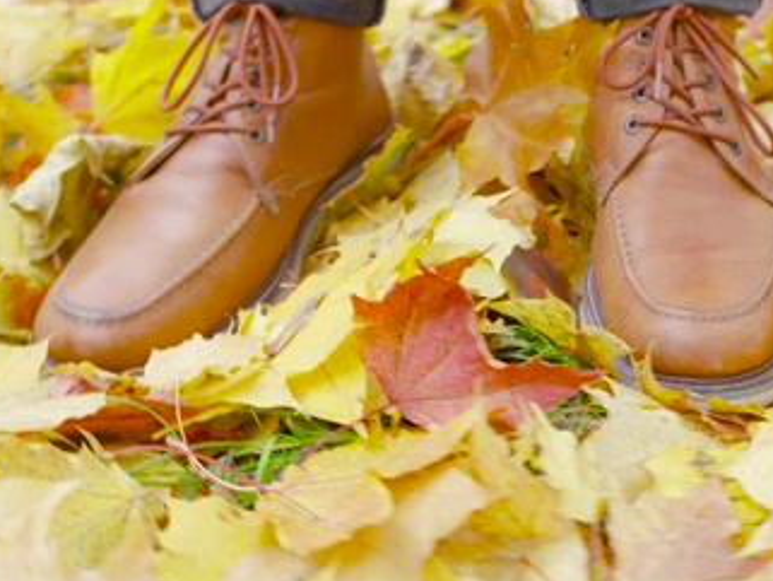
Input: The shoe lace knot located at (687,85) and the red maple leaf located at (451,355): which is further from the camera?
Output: the shoe lace knot
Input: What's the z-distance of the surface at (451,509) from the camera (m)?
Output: 0.591 m
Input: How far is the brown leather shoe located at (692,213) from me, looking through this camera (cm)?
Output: 76.0 cm
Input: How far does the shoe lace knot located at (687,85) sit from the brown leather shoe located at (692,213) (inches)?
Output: 3.0 in
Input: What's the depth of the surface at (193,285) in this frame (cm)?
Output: 77.7 cm
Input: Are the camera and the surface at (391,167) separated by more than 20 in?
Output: yes
